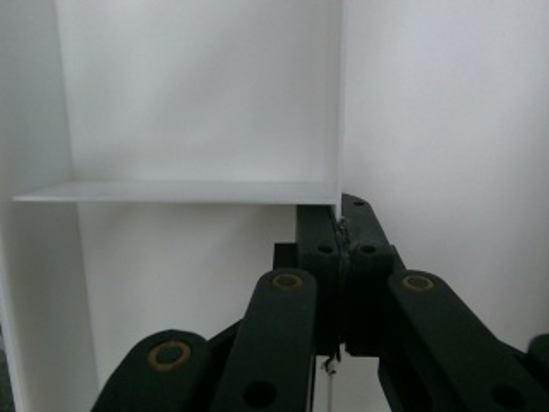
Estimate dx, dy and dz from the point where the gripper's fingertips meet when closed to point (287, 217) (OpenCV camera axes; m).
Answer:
(-0.011, -0.003, 0.054)

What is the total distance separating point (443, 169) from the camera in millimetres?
160

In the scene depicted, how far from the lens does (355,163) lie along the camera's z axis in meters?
0.162

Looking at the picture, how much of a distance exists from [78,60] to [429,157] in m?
0.158

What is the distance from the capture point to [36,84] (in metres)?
0.143

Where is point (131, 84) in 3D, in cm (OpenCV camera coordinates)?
(-6.2, -5.2, 16.5)

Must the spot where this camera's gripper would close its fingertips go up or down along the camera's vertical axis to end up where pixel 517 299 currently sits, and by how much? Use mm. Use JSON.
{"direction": "down", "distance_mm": 37}

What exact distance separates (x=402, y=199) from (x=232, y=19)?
0.345ft

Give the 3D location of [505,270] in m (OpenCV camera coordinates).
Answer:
(0.107, 0.030, 0.165)

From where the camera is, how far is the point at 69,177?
171 millimetres

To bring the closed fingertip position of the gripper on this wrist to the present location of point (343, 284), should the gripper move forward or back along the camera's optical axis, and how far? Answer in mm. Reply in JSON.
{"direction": "back", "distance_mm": 30}

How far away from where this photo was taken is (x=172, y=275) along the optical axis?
0.579ft

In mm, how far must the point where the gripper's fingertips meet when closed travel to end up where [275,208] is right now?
57

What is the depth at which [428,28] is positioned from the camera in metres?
0.147

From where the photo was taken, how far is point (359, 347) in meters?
0.083

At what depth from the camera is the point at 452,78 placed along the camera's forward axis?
152 millimetres

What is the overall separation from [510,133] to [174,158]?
0.148m

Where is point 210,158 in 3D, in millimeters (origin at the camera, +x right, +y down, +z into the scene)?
(-28, -21, 167)

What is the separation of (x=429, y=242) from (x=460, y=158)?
0.131 ft

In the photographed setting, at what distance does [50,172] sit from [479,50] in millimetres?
182

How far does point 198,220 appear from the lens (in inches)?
6.72

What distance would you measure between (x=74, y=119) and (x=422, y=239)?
164 millimetres
